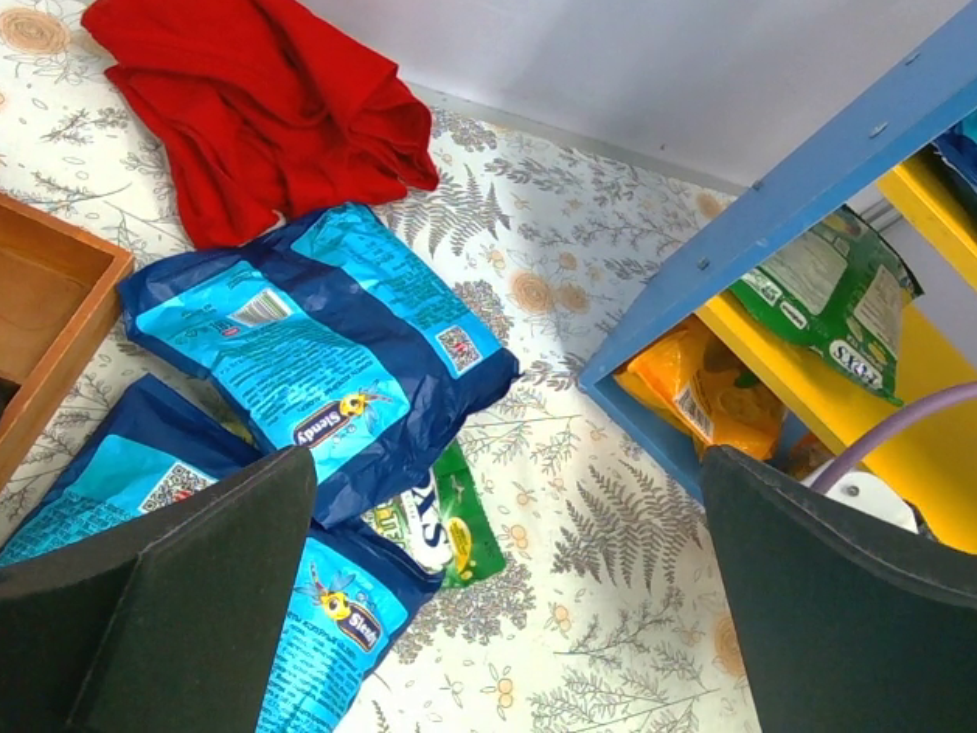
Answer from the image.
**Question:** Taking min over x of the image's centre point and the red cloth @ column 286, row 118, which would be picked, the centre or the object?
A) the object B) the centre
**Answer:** A

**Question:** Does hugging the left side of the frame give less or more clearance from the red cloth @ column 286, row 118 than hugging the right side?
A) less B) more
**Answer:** A

